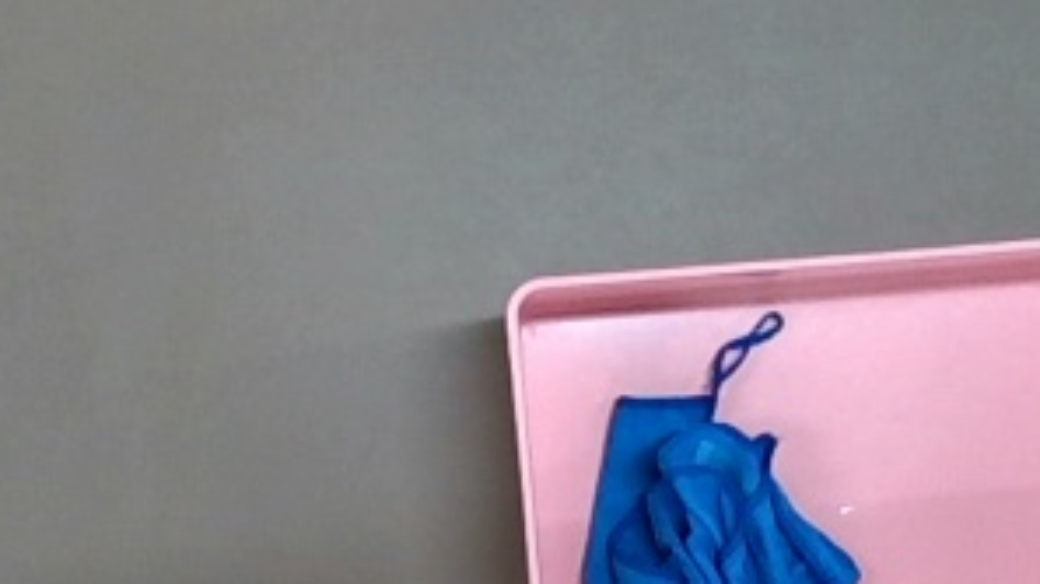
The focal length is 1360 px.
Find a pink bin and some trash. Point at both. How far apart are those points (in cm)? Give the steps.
Pink bin: at (1017, 529), depth ~ 65.0 cm
Trash: at (698, 571), depth ~ 59.9 cm
Offset in the image plane ~ 16.3 cm
Depth offset = 65.0 - 59.9 = 5.1 cm
Total distance = sqrt(offset in the image plane**2 + depth offset**2) = sqrt(16.3**2 + 5.1**2) = 17.1 cm
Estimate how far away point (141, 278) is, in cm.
62.9
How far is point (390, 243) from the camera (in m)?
0.630
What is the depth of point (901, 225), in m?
0.633
